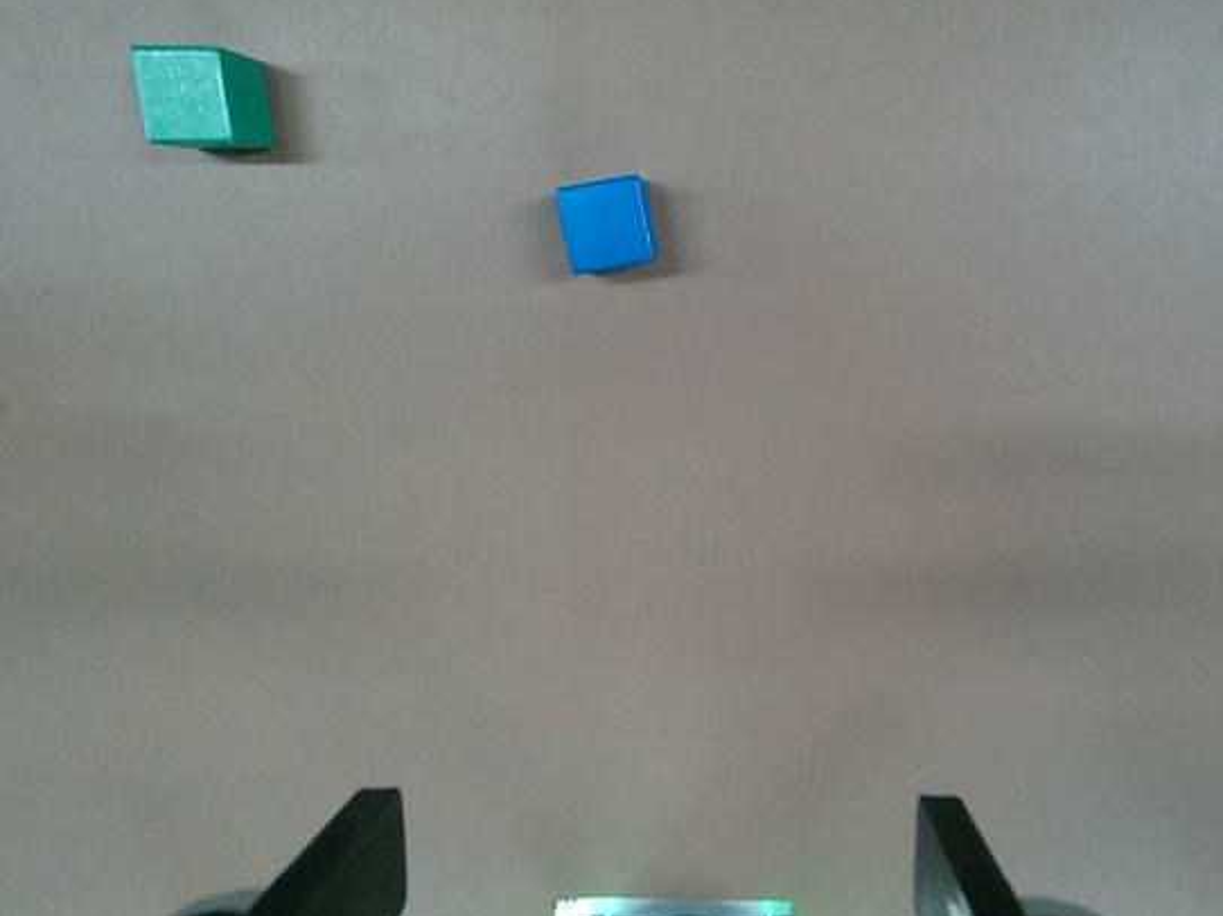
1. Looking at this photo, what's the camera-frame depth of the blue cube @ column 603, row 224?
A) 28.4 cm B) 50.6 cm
B) 50.6 cm
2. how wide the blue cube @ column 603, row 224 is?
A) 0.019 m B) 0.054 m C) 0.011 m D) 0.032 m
B) 0.054 m
